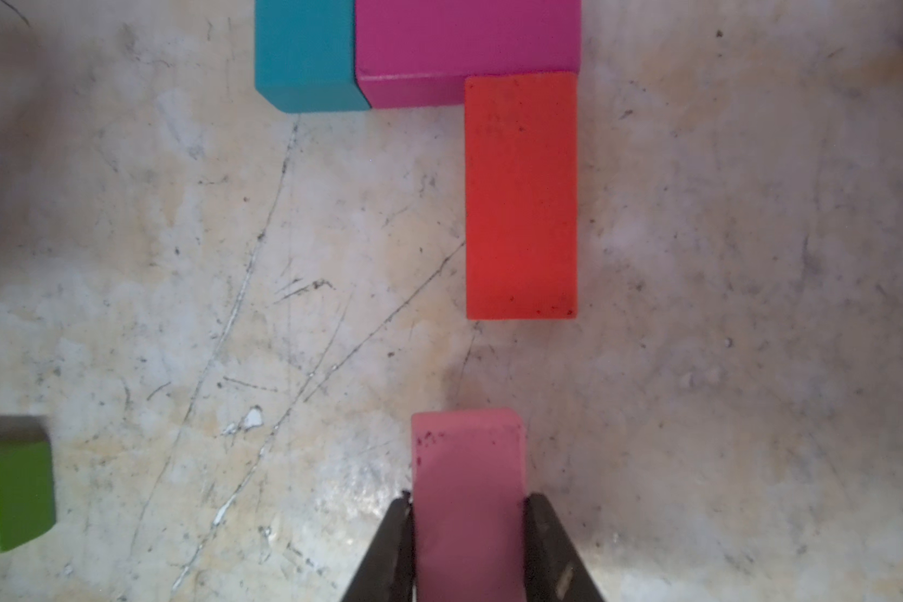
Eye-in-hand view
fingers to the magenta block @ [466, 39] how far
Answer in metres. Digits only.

0.121

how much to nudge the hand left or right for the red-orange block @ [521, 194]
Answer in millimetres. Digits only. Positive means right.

+14

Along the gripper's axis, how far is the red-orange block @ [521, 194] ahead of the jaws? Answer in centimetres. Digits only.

3.8

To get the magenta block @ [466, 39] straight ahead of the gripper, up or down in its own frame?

up

